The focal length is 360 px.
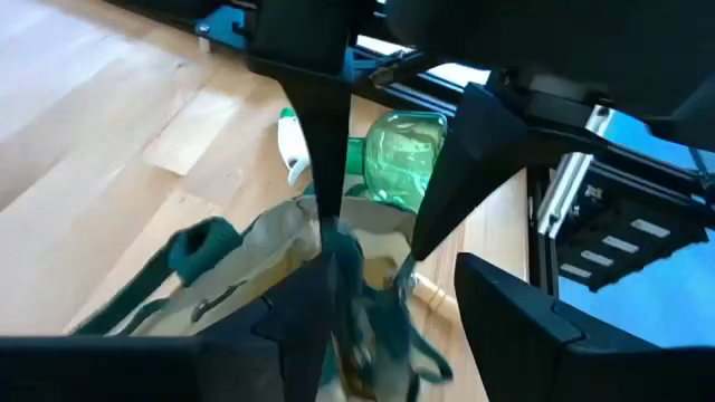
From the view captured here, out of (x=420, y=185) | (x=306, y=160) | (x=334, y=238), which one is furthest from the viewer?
(x=306, y=160)

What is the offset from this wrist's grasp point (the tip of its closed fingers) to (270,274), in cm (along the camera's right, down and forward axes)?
(-4.3, 0.6, 2.1)

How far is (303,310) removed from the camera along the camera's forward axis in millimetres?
70

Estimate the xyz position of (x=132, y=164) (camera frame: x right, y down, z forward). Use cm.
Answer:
(-19.8, -3.5, 31.1)

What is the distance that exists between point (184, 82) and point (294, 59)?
1.144ft

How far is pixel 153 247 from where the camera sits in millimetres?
274

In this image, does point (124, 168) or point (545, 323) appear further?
point (124, 168)

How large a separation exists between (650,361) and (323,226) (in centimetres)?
10.4

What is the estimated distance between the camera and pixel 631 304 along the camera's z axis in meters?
1.448

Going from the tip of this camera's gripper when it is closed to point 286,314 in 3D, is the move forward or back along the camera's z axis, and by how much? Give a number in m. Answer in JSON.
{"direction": "back", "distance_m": 0.043}

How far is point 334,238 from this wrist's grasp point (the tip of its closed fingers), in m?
0.031

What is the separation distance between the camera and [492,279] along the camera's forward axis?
85 millimetres

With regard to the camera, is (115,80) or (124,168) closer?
(124,168)

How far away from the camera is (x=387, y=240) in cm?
15.8

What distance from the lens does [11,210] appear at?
0.871 feet

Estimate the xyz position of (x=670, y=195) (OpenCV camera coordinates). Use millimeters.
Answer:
(373, -10, 430)

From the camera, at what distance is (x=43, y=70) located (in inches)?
13.65

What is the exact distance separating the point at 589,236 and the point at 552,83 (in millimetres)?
473

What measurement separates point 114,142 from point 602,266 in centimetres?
62.5

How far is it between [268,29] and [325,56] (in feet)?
0.051

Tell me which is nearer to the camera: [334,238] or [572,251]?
[334,238]

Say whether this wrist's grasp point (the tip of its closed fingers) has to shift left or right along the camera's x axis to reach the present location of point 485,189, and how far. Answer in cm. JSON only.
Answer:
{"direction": "right", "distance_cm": 3.3}

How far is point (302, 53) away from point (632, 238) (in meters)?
0.538

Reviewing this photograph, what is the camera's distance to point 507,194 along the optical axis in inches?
15.78

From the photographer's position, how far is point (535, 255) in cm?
35.9

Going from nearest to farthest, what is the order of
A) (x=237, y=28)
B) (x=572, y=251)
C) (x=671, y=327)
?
1. (x=237, y=28)
2. (x=572, y=251)
3. (x=671, y=327)

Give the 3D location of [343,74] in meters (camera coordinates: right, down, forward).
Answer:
(-0.005, -0.034, 0.094)
